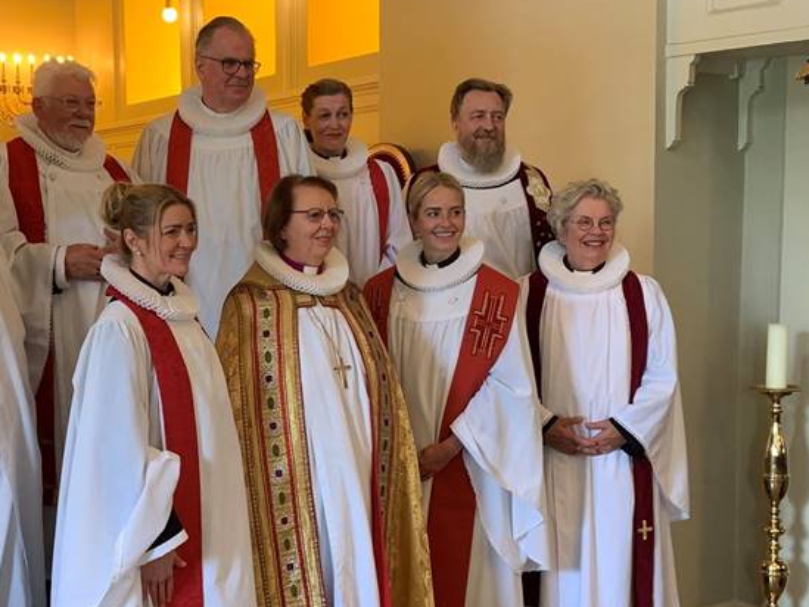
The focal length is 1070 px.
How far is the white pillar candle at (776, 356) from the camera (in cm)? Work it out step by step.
Edges: (778, 323), (776, 390)
Real size ≈ 23.5 cm
Apparent size = √((778 - 776)² + (390 - 323)²) = 67 px
Depth = focal length · real size / apparent size = 1070 · 23.5 / 67 = 375.3 cm
